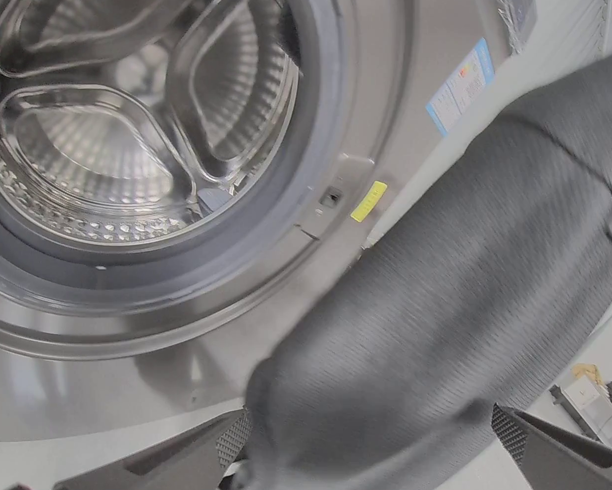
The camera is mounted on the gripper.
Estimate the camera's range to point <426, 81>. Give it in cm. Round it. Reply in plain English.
Looking through the camera, point <426, 81> is about 22 cm away.
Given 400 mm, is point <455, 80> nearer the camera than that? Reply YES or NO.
YES
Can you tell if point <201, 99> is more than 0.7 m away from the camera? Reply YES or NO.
NO
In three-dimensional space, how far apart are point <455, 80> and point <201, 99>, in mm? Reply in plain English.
A string stretched from point <455, 80> to point <201, 99> would measure 385 mm.
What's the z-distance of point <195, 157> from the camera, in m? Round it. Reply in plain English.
The z-distance from the camera to point <195, 157> is 0.47 m.
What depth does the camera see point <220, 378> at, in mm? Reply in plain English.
The depth of point <220, 378> is 395 mm.
